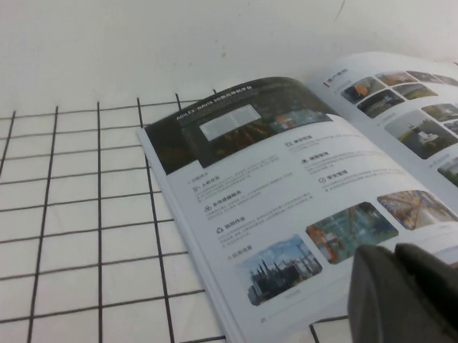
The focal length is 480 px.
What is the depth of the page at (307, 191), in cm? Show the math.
Actual span ~ 19.7 cm
Endpoints: (188, 245), (387, 156)
Apparent span = sqrt((387 - 188)**2 + (245 - 156)**2) = 218 px
Distance = focal length * actual span / apparent span = 480 * 19.7 / 218 = 43.4 cm
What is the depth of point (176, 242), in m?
0.399
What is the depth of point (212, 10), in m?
0.546
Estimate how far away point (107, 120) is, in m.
0.551
